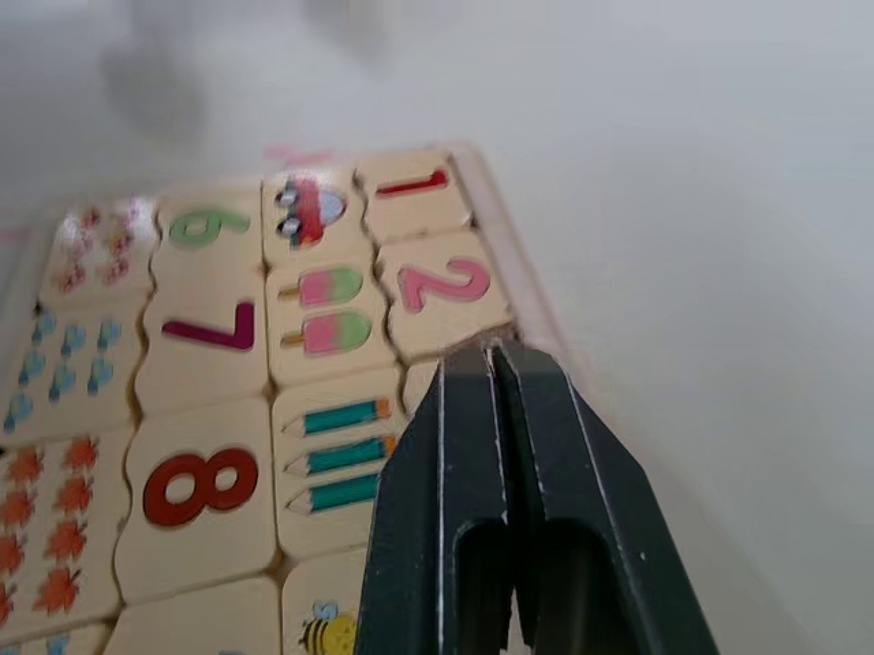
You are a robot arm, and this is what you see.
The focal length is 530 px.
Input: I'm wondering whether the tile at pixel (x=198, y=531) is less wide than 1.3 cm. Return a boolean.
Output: false
